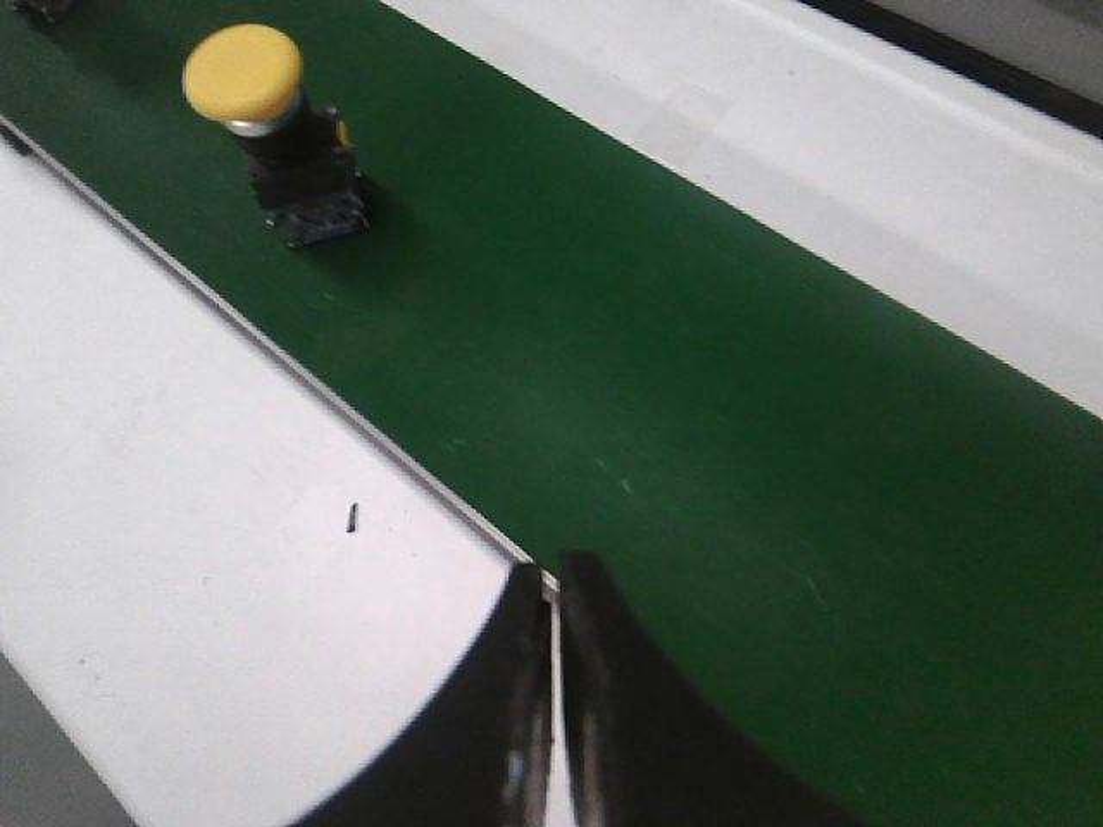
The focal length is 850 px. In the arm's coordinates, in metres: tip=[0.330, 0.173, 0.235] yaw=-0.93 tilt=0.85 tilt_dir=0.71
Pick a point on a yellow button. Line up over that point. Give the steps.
Yellow button: pixel (243, 76)
Where the gripper would land: (609, 742)
Error right in the image ≈ -0.101 m
Error up in the image ≈ 0.185 m
Image right, in the arm's axes = (cos(yaw), sin(yaw)) = (cos(-0.93), sin(-0.93)) = (0.598, -0.802)
Image up, in the arm's axes = (-sin(yaw), cos(yaw)) = (0.802, 0.598)
Move = error right * image right + error up * image up = -0.101 * (0.598, -0.802) + 0.185 * (0.802, 0.598) = (0.088, 0.192) m
Goal = tip + move = (0.330, 0.173) + (0.088, 0.192) = (0.418, 0.365) m
Length of the move = sqrt(0.088^2 + 0.192^2) = 0.211 m
Lined up already (within 0.02 m)? 0.211 >= 0.02, so no
